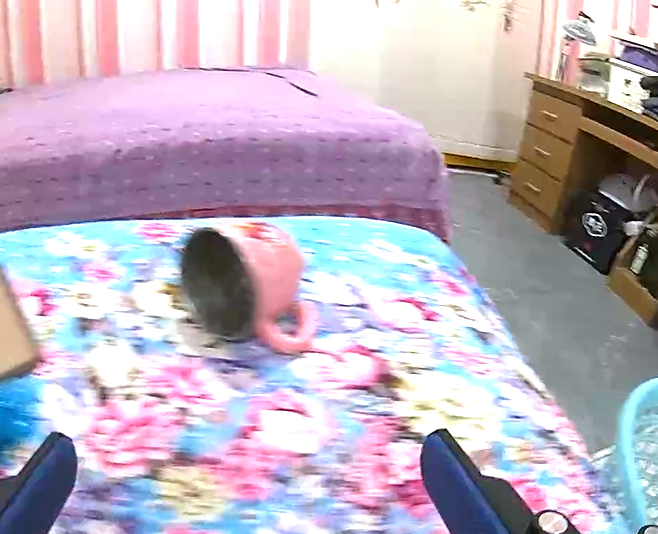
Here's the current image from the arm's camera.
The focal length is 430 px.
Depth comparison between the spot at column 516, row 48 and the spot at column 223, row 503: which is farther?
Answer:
The spot at column 516, row 48.
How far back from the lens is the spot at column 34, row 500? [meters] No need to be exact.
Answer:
~0.07 metres.
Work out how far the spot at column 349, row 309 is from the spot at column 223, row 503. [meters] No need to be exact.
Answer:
~0.18 metres.
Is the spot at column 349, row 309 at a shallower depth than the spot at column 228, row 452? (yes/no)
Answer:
No.
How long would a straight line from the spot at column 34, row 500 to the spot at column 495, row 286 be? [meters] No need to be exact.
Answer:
~1.54 metres.
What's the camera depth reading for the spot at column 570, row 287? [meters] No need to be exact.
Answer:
~1.55 metres.
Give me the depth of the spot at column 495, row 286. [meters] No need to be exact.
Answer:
~1.46 metres.
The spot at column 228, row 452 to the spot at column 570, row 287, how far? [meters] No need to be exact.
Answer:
~1.70 metres.
